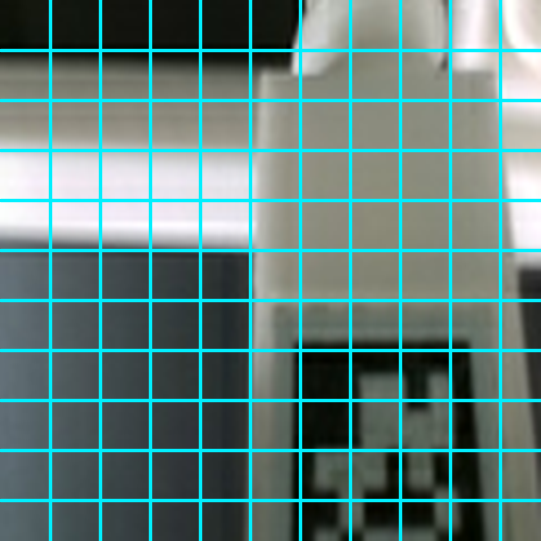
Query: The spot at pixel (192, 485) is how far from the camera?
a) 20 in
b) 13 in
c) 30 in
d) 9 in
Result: b) 13 in
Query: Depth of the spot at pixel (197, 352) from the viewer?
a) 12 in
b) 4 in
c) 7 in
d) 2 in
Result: a) 12 in
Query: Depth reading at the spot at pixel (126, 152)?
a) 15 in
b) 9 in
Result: b) 9 in
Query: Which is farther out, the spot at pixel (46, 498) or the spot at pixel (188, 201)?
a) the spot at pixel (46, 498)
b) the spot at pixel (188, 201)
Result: a) the spot at pixel (46, 498)
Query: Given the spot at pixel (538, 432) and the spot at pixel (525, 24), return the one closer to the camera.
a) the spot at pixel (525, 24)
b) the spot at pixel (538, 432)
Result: a) the spot at pixel (525, 24)
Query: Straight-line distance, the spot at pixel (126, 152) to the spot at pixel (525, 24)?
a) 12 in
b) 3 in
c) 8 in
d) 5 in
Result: d) 5 in
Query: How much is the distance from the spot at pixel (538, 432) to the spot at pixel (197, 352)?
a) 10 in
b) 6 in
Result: b) 6 in
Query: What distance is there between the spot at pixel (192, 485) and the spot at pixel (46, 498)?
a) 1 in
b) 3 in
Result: b) 3 in
